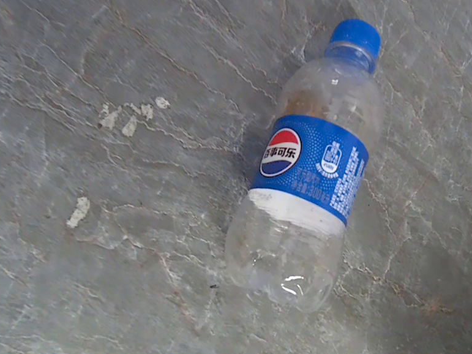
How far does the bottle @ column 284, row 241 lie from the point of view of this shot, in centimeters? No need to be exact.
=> It's roughly 20 cm from the lens.
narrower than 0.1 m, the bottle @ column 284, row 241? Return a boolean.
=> true
